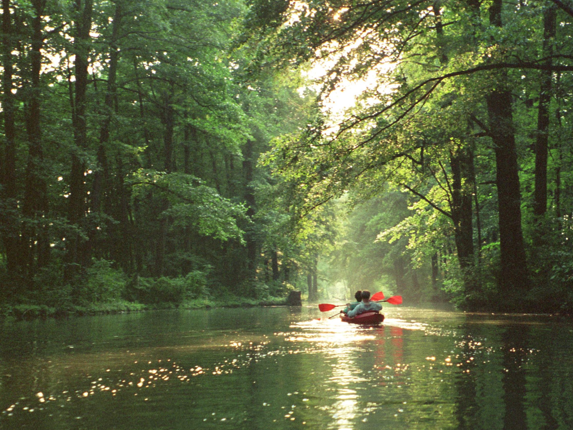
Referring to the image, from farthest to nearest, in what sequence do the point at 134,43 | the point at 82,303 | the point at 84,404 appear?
the point at 134,43, the point at 82,303, the point at 84,404

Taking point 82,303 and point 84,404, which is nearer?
point 84,404

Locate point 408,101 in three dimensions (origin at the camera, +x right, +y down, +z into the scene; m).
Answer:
(3.01, -2.82, 13.22)

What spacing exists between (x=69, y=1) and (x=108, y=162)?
8882mm

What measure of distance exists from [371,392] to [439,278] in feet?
118

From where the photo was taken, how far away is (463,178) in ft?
62.7

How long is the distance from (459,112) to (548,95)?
4.35m

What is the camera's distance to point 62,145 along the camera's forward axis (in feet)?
59.6

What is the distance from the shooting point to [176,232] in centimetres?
3402

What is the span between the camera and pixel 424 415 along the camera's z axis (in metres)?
3.68

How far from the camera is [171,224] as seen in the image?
3214 cm

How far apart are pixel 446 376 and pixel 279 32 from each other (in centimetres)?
858

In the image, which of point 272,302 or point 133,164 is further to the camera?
point 272,302

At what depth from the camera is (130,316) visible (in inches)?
690

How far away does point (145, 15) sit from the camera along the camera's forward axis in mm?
20310

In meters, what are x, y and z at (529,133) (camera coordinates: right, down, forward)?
(7.83, -2.61, 17.23)

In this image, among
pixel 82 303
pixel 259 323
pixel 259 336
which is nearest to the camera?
pixel 259 336

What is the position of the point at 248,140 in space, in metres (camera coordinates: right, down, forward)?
(-2.50, -4.95, 35.52)

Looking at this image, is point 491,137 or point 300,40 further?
point 491,137

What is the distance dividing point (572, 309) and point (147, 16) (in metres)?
17.1

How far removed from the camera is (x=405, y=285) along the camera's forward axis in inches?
2037

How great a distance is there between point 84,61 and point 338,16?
38.7 feet

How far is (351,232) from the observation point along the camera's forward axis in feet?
179
